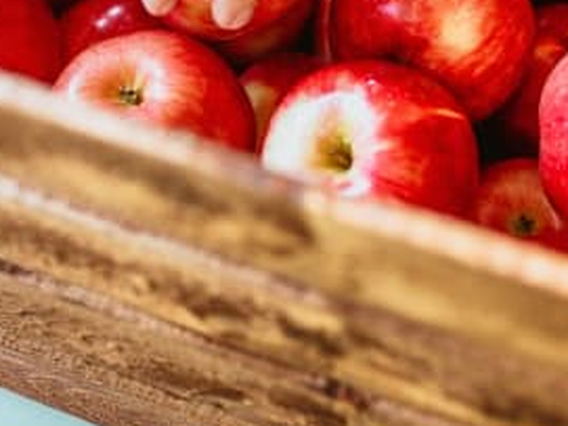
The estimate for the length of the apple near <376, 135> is 73 mm.
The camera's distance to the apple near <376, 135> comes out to 700 mm.
